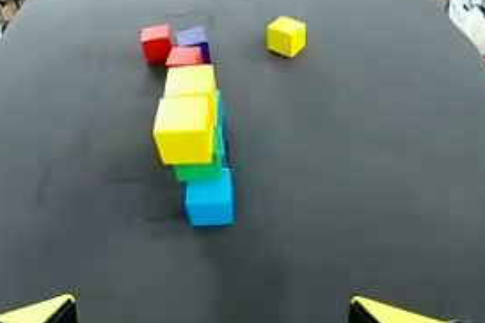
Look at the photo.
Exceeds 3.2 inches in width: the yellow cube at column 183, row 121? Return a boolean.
false

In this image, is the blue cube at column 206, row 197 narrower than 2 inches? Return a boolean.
true

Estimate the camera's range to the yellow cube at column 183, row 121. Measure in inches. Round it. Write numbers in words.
eight inches

